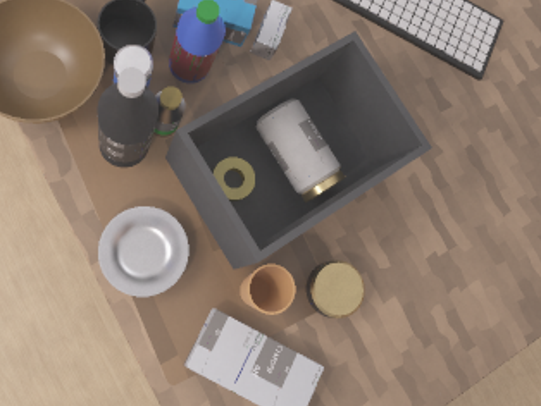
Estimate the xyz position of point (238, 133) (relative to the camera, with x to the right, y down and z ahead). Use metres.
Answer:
(-0.051, -0.111, 1.054)

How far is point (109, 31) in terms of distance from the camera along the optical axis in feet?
3.369

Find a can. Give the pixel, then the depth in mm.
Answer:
(335, 289), 1020 mm

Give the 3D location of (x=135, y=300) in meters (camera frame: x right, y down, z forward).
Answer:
(-0.196, 0.139, 0.984)

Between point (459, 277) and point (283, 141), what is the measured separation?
0.374m

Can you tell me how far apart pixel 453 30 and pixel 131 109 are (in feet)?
2.131

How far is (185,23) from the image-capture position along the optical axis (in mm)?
893

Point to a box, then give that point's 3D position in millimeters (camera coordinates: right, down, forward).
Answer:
(254, 367), at (-23, 230, 970)

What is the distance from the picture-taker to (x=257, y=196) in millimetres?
1046

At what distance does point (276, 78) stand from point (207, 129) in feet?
0.401

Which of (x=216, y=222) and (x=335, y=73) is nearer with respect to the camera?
(x=216, y=222)

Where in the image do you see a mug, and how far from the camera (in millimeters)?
(126, 24), 1035 millimeters

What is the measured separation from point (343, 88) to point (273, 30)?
14.6cm

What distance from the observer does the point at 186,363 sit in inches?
37.85

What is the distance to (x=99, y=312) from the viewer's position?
1687mm

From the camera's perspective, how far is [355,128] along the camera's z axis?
3.561 feet

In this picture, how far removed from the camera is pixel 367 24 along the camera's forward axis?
1.141m

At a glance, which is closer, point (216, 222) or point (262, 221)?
point (216, 222)

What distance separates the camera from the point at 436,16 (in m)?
1.160
